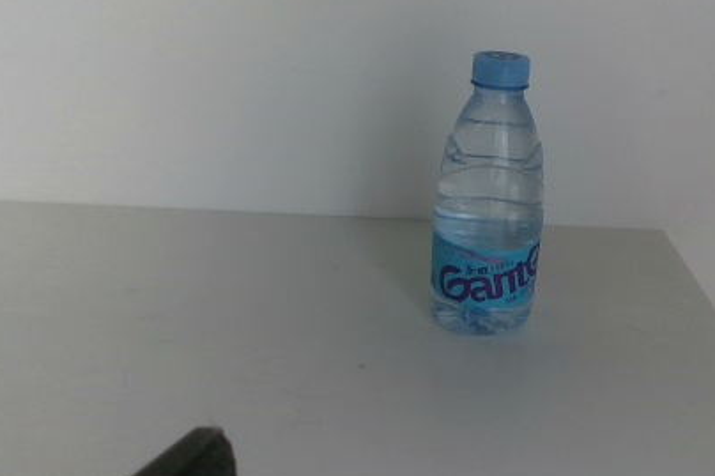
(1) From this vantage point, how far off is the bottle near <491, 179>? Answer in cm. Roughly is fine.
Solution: That's 47 centimetres.
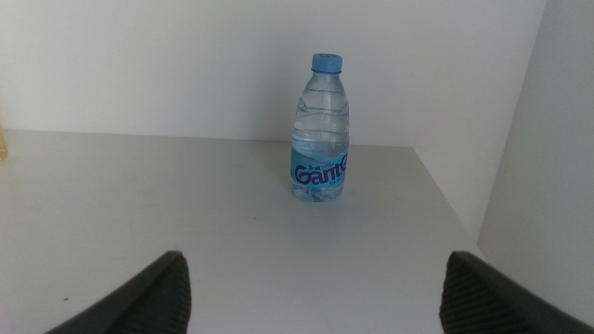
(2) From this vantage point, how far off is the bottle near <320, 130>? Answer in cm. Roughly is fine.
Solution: That's 47 centimetres.
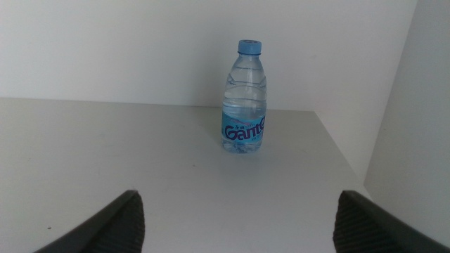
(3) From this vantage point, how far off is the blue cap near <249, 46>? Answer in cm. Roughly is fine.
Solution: That's 46 centimetres.
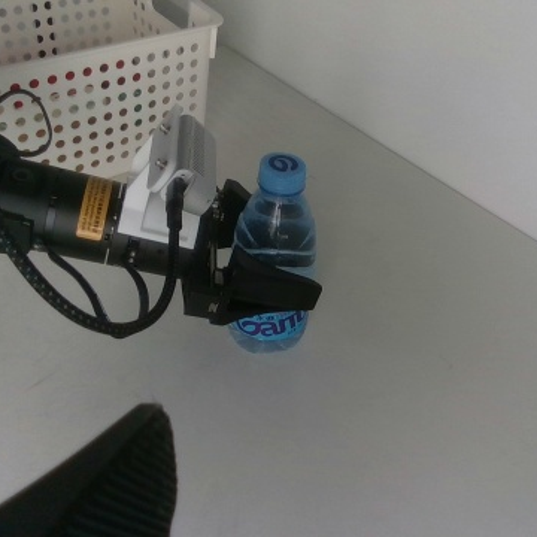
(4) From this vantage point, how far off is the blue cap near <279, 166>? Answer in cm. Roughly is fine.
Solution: That's 45 centimetres.
